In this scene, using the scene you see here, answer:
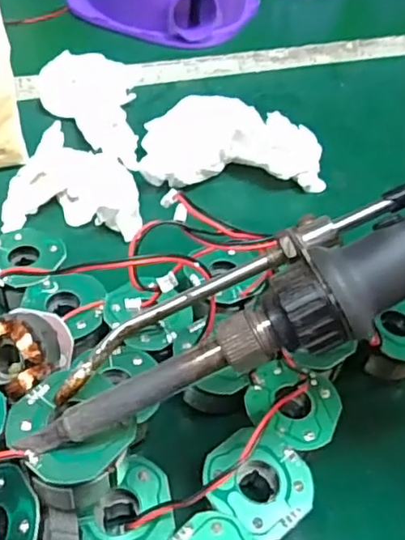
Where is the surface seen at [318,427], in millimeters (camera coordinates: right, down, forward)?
(37, 50, 193)

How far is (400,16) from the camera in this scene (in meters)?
0.647

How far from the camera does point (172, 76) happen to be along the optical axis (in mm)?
385

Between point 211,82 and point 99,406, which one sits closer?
point 99,406

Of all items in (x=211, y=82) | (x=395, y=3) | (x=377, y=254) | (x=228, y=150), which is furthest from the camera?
(x=395, y=3)

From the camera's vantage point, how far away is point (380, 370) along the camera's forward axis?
8.95 inches

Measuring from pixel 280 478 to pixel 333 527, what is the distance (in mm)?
30

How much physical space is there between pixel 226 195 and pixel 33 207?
9.9 cm

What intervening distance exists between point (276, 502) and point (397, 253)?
88mm

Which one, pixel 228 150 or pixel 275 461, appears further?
pixel 228 150

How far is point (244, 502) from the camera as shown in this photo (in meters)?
0.174

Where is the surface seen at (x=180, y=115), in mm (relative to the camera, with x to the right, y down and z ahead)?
(-12, -80, 300)

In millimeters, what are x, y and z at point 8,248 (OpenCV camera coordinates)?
(-78, -9, 233)

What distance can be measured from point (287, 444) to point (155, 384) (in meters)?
0.069

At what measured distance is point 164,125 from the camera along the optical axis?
11.75 inches

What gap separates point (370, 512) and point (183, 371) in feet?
0.340

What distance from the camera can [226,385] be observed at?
0.658 feet

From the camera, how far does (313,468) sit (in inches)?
8.09

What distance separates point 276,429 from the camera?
190 mm

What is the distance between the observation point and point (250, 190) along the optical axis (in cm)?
31.0

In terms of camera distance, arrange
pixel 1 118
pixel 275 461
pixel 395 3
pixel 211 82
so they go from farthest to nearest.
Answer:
pixel 395 3
pixel 211 82
pixel 1 118
pixel 275 461

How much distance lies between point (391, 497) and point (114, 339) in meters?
0.118

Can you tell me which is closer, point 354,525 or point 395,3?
point 354,525
